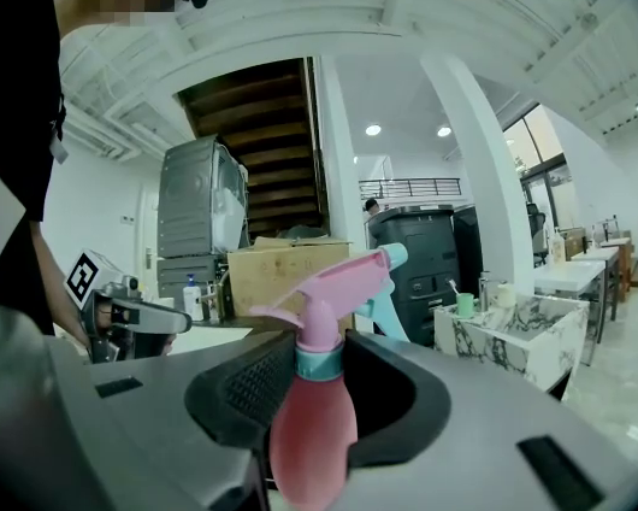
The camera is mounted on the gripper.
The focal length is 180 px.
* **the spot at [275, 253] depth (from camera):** 718 millimetres
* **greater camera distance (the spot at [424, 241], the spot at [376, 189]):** the spot at [376, 189]
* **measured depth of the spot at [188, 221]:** 1017 millimetres
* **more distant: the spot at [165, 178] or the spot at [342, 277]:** the spot at [165, 178]
